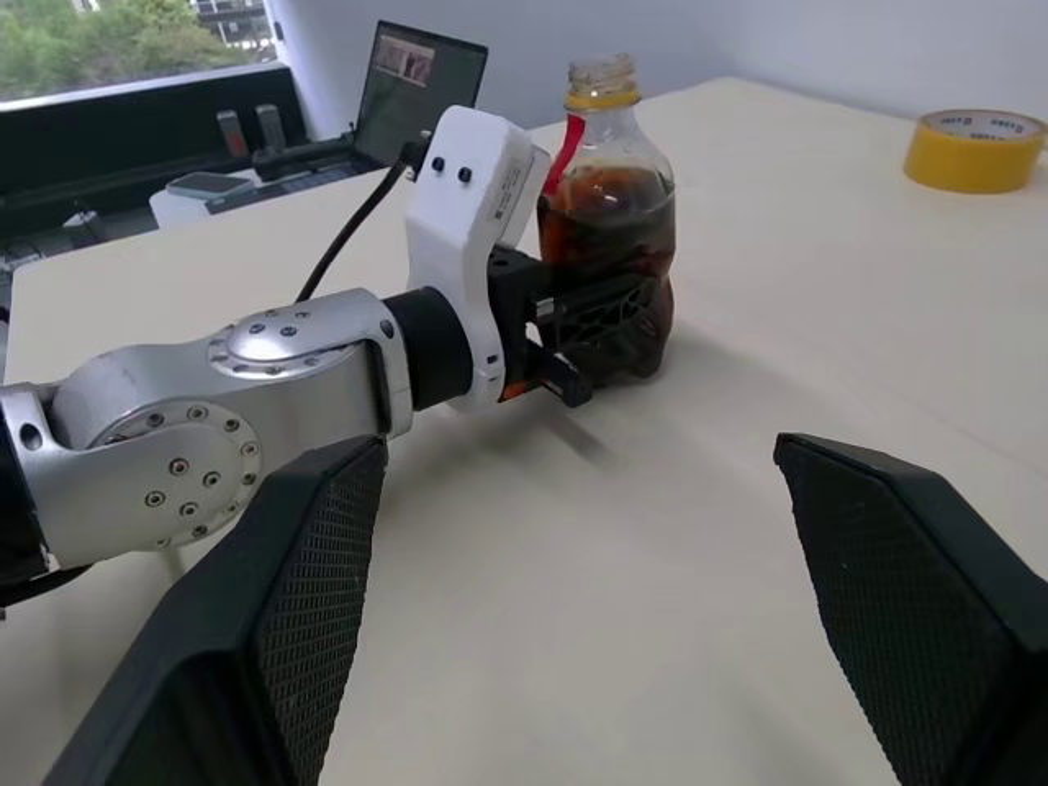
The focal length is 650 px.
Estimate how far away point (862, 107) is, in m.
0.657
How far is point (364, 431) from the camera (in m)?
0.235
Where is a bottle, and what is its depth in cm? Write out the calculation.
Location: (606, 203)
Endpoints: (601, 60), (611, 381)
Span in pixels = sqrt((611 - 601)^2 + (381 - 60)^2) = 321 px
True span ≈ 14.4 cm
Distance from the camera = focal length * true span / span in pixels = 650 * 14.4 / 321 = 29.2 cm
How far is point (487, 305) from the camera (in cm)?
24.9
